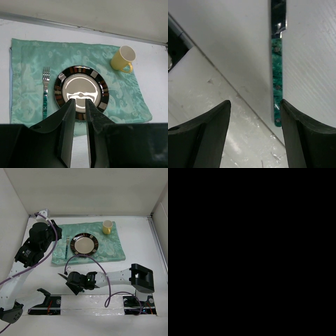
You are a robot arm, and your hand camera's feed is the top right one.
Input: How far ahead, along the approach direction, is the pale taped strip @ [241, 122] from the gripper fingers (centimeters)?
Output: 0.6
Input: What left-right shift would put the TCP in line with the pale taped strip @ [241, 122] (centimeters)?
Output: left by 2.1
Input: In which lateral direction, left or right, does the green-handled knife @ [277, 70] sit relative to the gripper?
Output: right
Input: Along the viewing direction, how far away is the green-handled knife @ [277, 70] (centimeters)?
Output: 16.7
